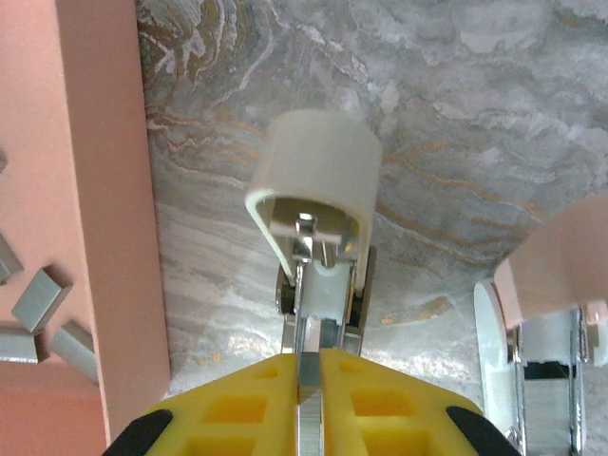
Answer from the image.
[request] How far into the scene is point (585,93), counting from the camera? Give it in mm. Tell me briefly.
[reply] By my estimate, point (585,93) is 107 mm from the camera.
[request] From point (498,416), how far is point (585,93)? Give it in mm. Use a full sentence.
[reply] A straight line from point (498,416) to point (585,93) would be 102 mm long.
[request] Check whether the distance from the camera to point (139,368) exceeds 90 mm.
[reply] Yes
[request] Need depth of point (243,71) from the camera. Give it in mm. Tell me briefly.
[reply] Point (243,71) is at a depth of 125 mm.
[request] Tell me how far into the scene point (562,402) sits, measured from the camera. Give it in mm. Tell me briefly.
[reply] Point (562,402) sits 104 mm from the camera.
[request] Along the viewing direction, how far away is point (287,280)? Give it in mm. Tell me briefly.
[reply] The distance from the camera to point (287,280) is 108 mm.
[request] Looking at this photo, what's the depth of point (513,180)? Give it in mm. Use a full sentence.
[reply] From the viewpoint of this photo, point (513,180) is 114 mm away.
